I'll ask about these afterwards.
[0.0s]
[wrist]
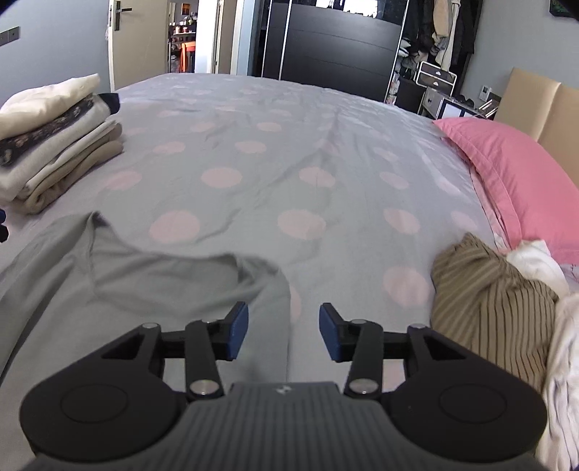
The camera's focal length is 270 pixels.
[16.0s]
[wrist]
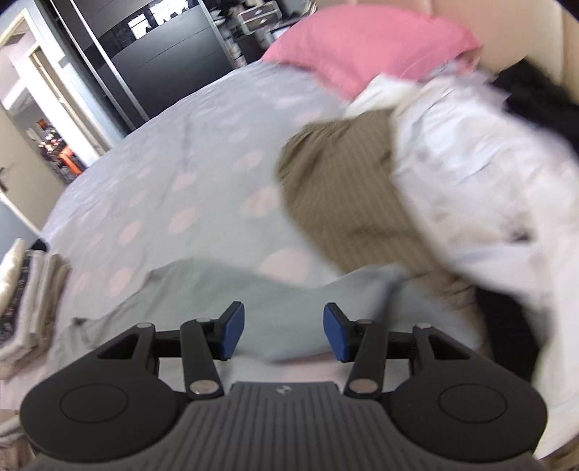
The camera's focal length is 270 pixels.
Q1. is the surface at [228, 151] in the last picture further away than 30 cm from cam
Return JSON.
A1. {"value": true}

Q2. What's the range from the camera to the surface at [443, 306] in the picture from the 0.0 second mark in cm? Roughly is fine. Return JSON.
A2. {"value_cm": 29}

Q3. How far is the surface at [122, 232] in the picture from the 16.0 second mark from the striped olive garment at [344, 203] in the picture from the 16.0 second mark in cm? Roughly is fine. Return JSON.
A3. {"value_cm": 54}

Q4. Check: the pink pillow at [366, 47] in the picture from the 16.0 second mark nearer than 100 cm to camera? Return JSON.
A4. {"value": true}

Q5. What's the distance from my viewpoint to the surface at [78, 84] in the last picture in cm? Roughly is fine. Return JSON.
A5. {"value_cm": 150}

